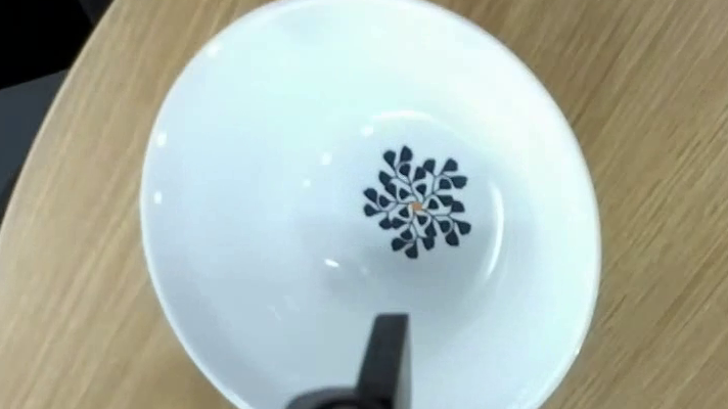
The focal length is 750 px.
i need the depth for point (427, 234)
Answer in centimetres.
About 27.6 cm.
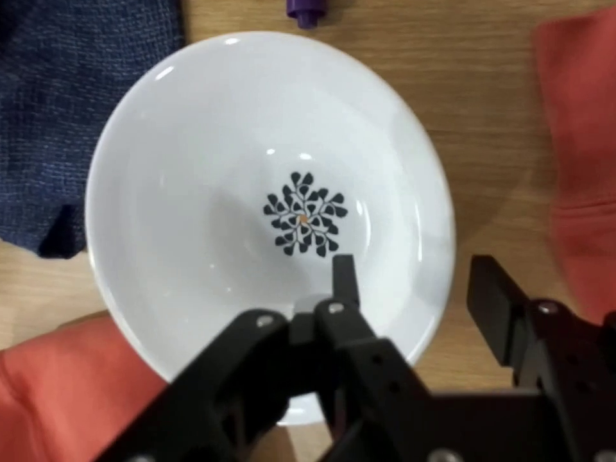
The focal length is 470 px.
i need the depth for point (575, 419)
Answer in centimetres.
About 7.6 cm.
